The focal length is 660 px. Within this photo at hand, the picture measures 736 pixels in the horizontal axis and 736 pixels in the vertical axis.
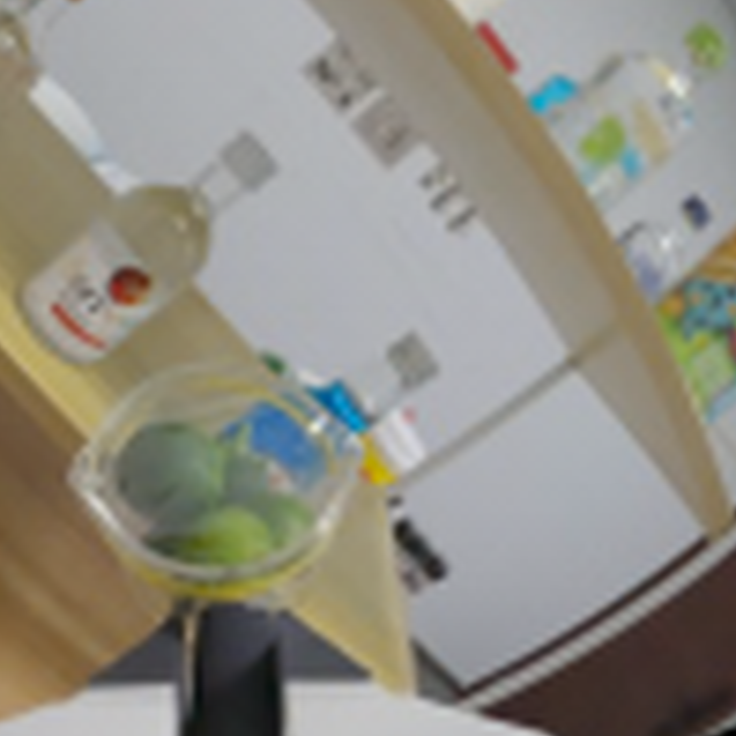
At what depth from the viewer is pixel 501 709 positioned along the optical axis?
2668 millimetres

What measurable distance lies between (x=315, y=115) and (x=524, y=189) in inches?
71.80

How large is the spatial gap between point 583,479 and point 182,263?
8.386ft

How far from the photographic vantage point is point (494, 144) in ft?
0.637

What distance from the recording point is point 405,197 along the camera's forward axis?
2.004 m

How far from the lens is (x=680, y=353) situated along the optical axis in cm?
22.8

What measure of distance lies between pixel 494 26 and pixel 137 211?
1.974 metres

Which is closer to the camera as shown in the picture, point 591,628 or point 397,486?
point 397,486

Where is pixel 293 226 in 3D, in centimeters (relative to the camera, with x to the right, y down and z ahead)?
(-22.6, -44.3, 200.6)

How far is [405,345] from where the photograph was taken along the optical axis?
8.89 inches

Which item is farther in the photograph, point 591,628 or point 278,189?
point 591,628

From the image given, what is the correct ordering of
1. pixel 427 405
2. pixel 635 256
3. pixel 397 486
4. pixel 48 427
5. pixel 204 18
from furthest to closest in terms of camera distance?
pixel 427 405 > pixel 204 18 > pixel 397 486 > pixel 635 256 > pixel 48 427

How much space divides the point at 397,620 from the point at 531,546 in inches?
97.40

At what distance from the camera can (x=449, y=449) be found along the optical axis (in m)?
0.437

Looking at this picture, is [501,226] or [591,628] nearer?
[501,226]

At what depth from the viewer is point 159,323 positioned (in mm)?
300

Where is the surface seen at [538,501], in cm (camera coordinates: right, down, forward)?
(70.9, 54.0, 254.0)

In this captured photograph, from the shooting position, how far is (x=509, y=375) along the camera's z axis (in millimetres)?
2293

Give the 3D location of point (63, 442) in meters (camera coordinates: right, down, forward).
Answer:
(-0.098, 0.026, 0.196)

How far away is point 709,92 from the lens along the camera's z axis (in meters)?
1.968

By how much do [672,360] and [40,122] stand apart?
338 mm

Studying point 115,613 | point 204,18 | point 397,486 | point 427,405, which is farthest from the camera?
point 427,405

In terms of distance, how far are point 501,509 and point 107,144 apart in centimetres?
197.5
